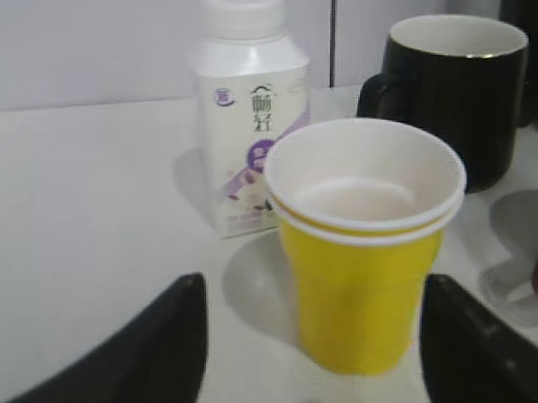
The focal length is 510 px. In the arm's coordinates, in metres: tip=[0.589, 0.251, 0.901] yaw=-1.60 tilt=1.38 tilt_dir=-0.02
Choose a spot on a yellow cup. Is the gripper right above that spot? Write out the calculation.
Yellow cup: pixel (362, 244)
Going straight down, the gripper lands: below the image
Error right in the image ≈ 0.017 m
Error up in the image ≈ 0.035 m
Image right, in the arm's axes = (cos(yaw), sin(yaw)) = (cos(-1.60), sin(-1.60)) = (-0.029, -1.000)
Image up, in the arm's axes = (-sin(yaw), cos(yaw)) = (1.000, -0.029)
Move = error right · image right + error up · image up = 0.017 · (-0.029, -1.000) + 0.035 · (1.000, -0.029) = (0.035, -0.018) m
Target = tip + move = (0.589, 0.251) + (0.035, -0.018) = (0.624, 0.233) m
Distance to move = √(0.035² + (-0.018)²) = 0.039 m
Lined up (within 0.02 m)? 0.039 ≥ 0.02, so no
